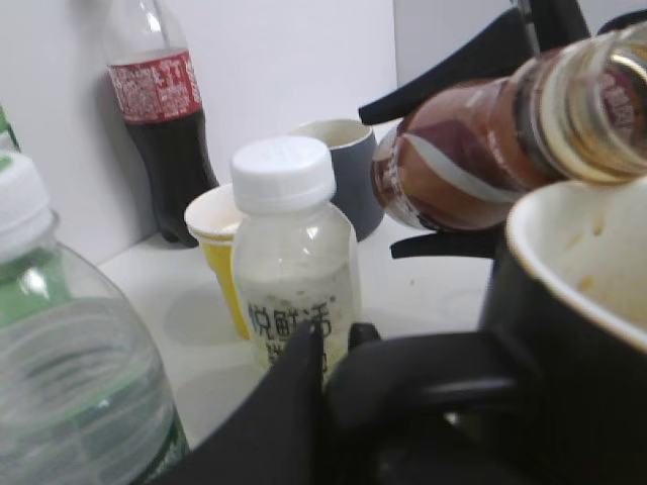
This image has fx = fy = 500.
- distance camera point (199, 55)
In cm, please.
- Somewhere near 47.3 cm.
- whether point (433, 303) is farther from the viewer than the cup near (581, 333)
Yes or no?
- yes
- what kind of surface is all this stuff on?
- A plain white surface with a white wall behind it.
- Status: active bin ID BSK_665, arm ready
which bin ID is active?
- BSK_665
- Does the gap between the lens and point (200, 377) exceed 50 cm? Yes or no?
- no
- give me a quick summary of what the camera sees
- Several bottles and cups stand close together, with a tilted glass jar of something reddish-brown at the upper right next to black gripper-like parts.
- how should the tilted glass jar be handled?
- Grip it firmly but gently, since it's glass and could slip or break.
